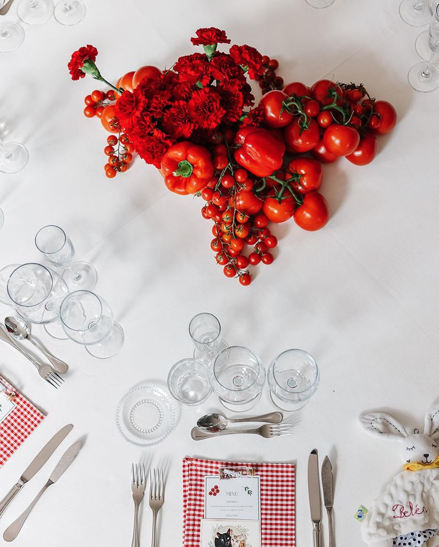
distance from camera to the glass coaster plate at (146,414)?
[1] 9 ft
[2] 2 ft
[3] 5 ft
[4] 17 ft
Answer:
3
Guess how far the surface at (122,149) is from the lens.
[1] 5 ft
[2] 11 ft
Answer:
1
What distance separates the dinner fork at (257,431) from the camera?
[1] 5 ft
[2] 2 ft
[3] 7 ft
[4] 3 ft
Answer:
1
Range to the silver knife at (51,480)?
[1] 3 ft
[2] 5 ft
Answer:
2
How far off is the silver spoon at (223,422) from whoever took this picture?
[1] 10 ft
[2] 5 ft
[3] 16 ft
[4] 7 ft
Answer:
2
